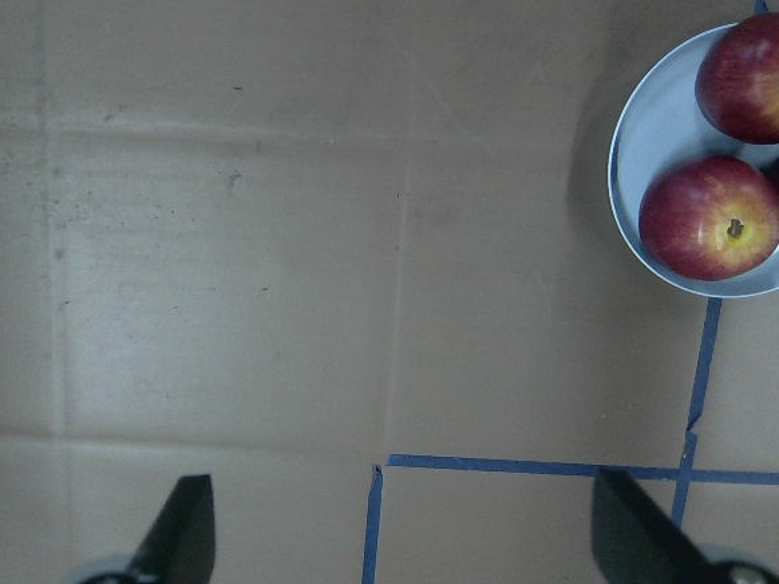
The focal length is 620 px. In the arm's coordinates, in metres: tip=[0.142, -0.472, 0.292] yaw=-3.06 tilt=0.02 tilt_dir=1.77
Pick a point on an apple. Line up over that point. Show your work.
Apple: pixel (708, 212)
Going straight down, the gripper lands at: (372, 295)
Gap right in the picture ≈ 0.202 m
Gap up in the picture ≈ 0.058 m
Picture right, in the arm's axes = (cos(yaw), sin(yaw)) = (cos(-3.06), sin(-3.06)) = (-0.997, -0.082)
Picture up, in the arm's axes = (-sin(yaw), cos(yaw)) = (0.082, -0.997)
Move = gap right · picture right + gap up · picture up = 0.202 · (-0.997, -0.082) + 0.058 · (0.082, -0.997) = (-0.197, -0.074) m
Goal = tip + move = (0.142, -0.472) + (-0.197, -0.074) = (-0.055, -0.546) m
Distance to move = √((-0.197)² + (-0.074)²) = 0.210 m
Lined up to begin with (within 0.02 m)? 0.210 ≥ 0.02, so no
